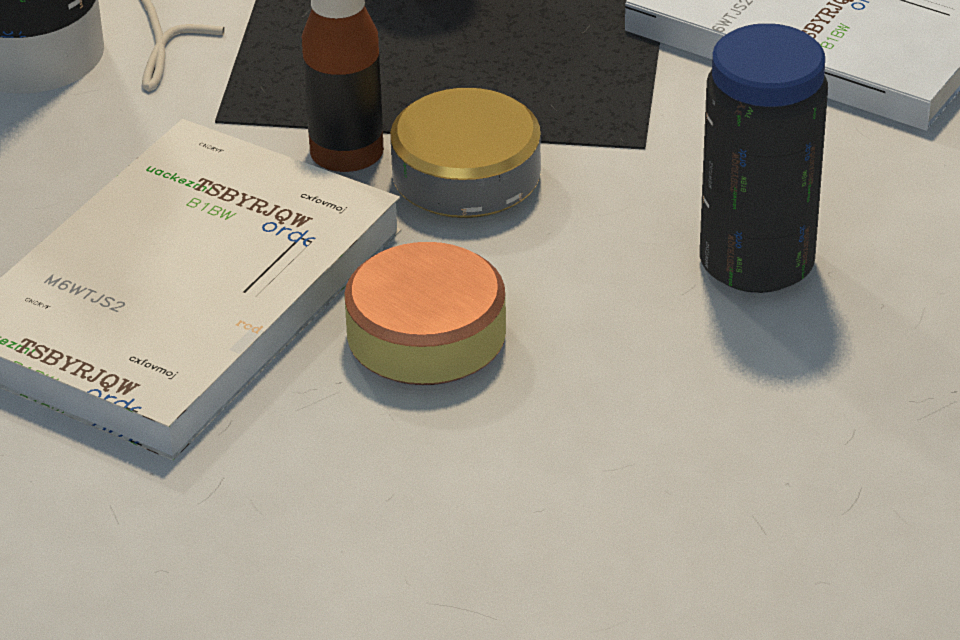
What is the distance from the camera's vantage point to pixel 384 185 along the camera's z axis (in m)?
1.603

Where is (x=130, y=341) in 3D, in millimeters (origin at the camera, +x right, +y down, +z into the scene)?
(-183, 11, 1464)

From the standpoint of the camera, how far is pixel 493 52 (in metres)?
1.700

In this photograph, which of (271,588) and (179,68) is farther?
(179,68)

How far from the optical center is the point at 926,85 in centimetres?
162.9

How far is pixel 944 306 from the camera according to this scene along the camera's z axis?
4.959 ft

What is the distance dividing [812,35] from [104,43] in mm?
431

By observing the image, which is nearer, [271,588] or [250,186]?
[271,588]

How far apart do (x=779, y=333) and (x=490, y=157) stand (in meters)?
0.193

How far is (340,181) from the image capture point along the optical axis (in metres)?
1.567

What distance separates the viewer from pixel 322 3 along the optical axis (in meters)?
1.546

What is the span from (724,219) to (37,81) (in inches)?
17.46

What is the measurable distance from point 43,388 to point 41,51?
285 millimetres

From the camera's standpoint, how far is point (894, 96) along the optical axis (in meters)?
1.629

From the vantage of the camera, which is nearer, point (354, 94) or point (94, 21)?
point (354, 94)

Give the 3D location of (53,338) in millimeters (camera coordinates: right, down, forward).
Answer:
(-223, 10, 1467)

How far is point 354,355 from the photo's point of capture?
4.861ft
